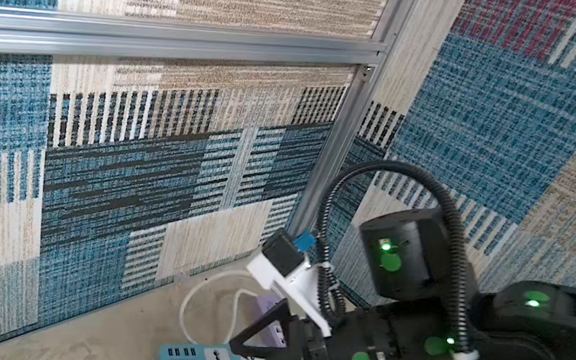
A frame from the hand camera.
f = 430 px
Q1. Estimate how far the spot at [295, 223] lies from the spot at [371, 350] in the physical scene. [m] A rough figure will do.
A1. 0.55 meters

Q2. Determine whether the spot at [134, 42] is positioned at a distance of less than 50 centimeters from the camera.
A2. yep

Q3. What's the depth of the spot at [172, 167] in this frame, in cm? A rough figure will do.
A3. 59 centimeters

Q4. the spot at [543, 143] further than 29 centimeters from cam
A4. yep

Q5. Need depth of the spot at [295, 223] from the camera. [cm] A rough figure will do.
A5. 94 centimeters

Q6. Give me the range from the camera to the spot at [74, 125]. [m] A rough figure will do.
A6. 0.44 meters

